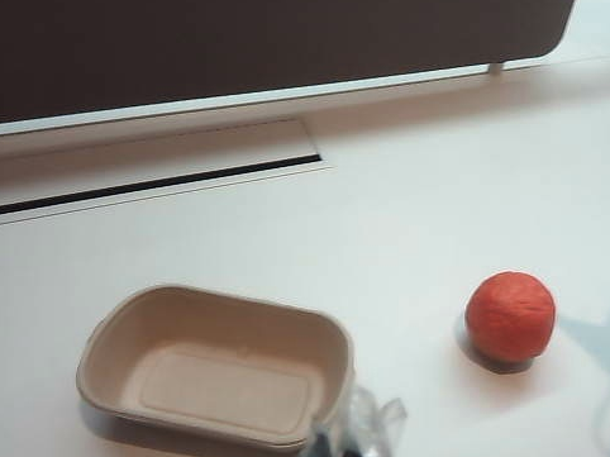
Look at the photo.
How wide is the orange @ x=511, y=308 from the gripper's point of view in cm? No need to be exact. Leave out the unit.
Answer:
7
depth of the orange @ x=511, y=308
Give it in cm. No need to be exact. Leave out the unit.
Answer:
45
